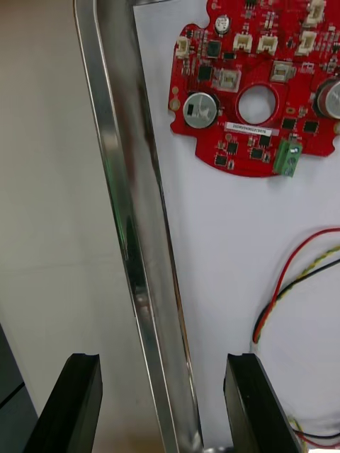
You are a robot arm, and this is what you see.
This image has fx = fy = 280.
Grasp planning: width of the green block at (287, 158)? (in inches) Roughly 0.4 in.
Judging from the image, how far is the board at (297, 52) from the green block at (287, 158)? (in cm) I get 4.7 cm.
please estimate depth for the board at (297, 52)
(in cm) Its depth is about 12.5 cm.
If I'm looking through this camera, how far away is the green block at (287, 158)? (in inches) 5.6 in.
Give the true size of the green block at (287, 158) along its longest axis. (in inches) I make the green block at (287, 158) about 0.7 in.
